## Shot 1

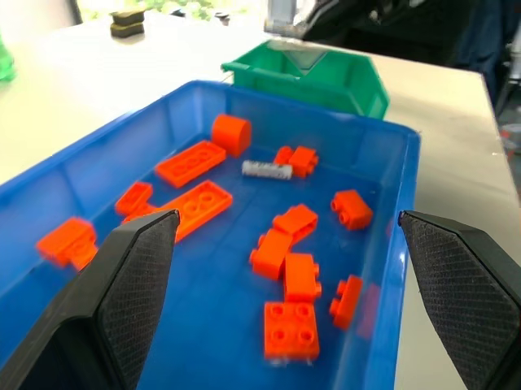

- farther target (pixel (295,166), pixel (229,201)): pixel (295,166)
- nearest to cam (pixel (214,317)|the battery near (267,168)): pixel (214,317)
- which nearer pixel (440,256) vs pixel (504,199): pixel (440,256)
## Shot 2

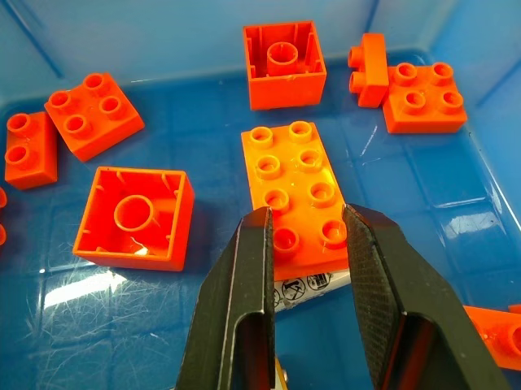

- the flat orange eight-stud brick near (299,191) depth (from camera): 11.3cm
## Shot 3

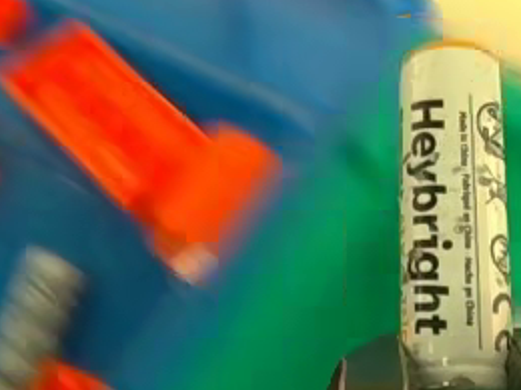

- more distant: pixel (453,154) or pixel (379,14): pixel (379,14)
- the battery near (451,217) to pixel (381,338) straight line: 1.8cm
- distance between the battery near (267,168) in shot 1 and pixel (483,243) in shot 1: 22.9cm
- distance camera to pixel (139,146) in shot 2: 14.4cm
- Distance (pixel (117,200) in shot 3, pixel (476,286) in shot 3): 13.9cm
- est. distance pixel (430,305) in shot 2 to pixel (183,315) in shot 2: 8.2cm
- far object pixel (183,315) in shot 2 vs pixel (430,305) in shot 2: pixel (183,315) in shot 2
